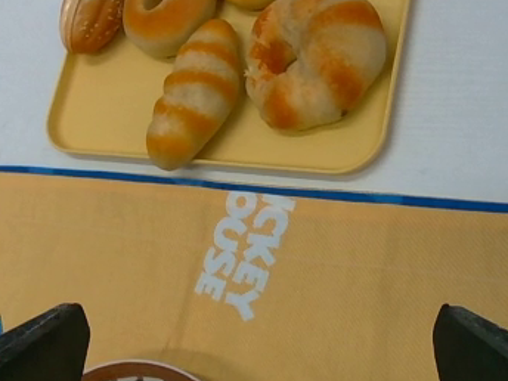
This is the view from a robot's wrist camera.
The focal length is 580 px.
[request] Would the yellow tray at (108, 90) need to be nudged right or left to be horizontally centred in the image?
[reply] right
[request] Could you check if the yellow tray at (108, 90) is to the left or right of the bread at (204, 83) in this image?
[reply] left
[request] Is the width of the bread shorter than 4 cm?
[reply] no
